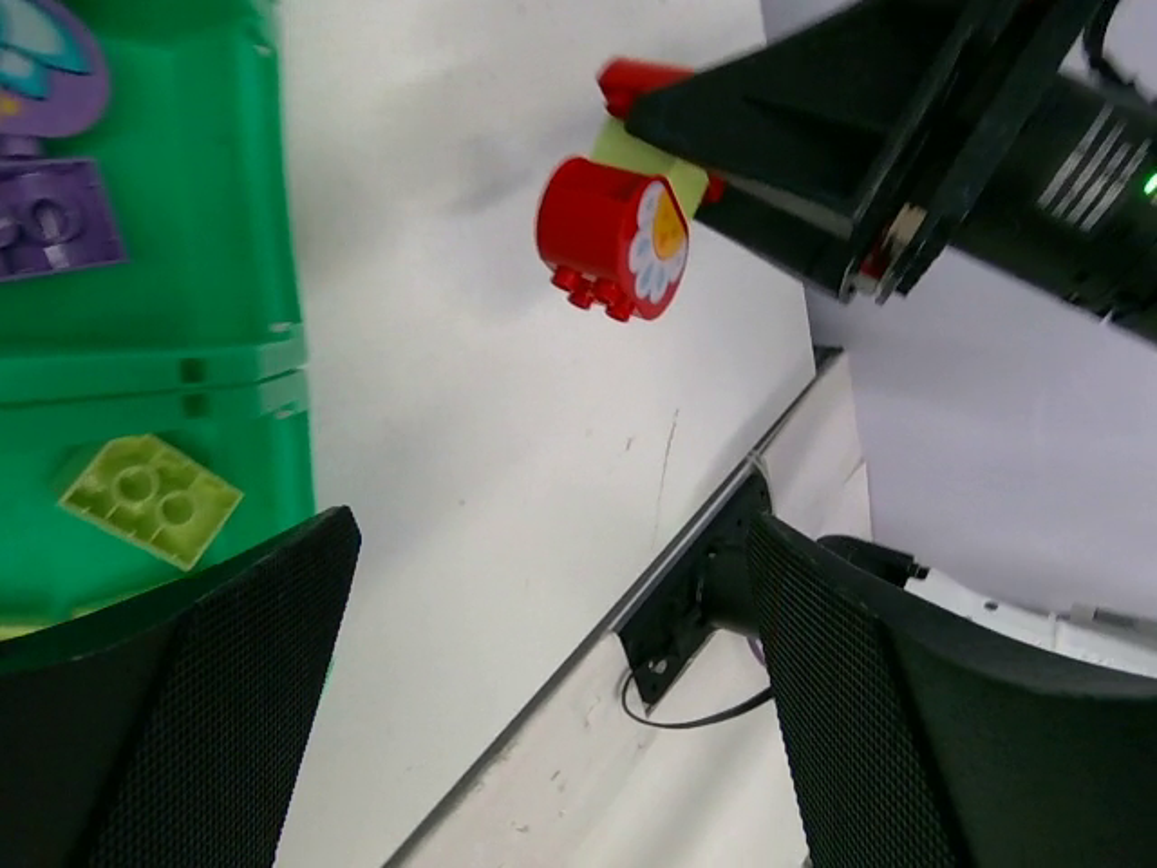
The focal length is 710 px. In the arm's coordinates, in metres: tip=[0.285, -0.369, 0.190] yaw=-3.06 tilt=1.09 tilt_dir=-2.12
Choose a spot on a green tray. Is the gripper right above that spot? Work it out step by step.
Green tray: pixel (203, 308)
Where the gripper would land: (254, 463)
Gap right in the image: about -0.007 m
Gap up in the image: about 0.055 m
Image right, in the arm's axes = (cos(yaw), sin(yaw)) = (cos(-3.06), sin(-3.06)) = (-0.997, -0.082)
Image up, in the arm's axes = (-sin(yaw), cos(yaw)) = (0.082, -0.997)
Move = gap right * image right + gap up * image up = -0.007 * (-0.997, -0.082) + 0.055 * (0.082, -0.997) = (0.011, -0.054) m
Goal = tip + move = (0.285, -0.369) + (0.011, -0.054) = (0.296, -0.423) m
Distance to move = sqrt(0.011^2 + (-0.054)^2) = 0.055 m
Lined up (within 0.02 m)? 0.055 >= 0.02, so no
